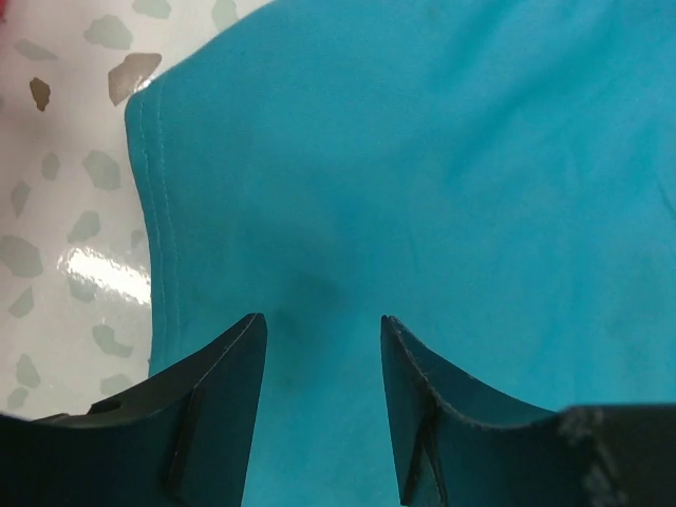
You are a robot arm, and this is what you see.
From the fingertips, the distance to the teal cloth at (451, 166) comes to 99 mm.
